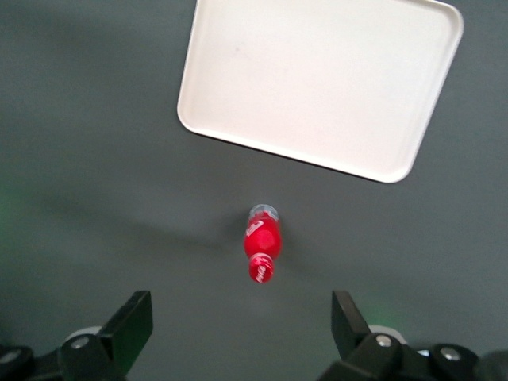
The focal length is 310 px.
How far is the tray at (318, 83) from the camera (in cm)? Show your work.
Physical span ≈ 38.8 cm
Opposite edges: (190, 35), (437, 99)
Apparent span = √((437 − 190)² + (99 − 35)²) = 255 px
Distance = focal length × physical span ÷ apparent span = 310 × 38.8 ÷ 255 = 47.2 cm
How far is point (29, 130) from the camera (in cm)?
49.0
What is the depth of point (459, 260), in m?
0.528
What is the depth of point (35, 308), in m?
0.564
